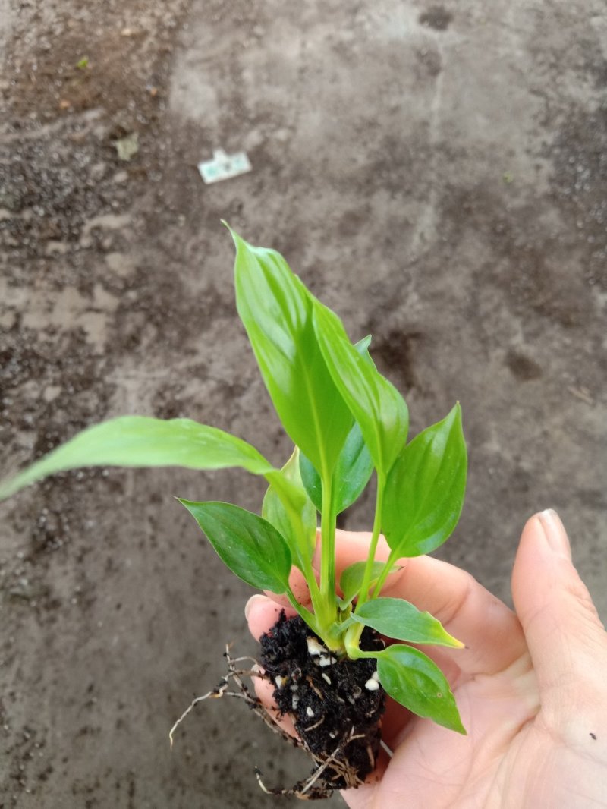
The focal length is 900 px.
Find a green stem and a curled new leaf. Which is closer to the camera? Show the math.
Green stem: at (366, 578), depth ≈ 24.9 cm
Curled new leaf: at (290, 353), depth ≈ 21.7 cm
Comparison: 21.7 < 24.9
Answer: curled new leaf
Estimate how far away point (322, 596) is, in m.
0.26
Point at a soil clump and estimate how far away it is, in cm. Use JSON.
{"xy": [326, 700], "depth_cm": 26.0}
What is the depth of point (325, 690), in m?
0.26
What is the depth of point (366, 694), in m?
0.26
